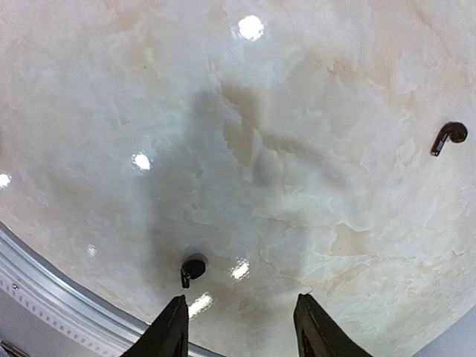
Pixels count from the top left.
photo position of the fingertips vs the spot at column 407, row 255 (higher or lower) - Lower.
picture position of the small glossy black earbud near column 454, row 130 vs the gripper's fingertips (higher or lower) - Higher.
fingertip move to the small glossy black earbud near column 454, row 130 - Right 15 cm; up 6 cm; forward 7 cm.
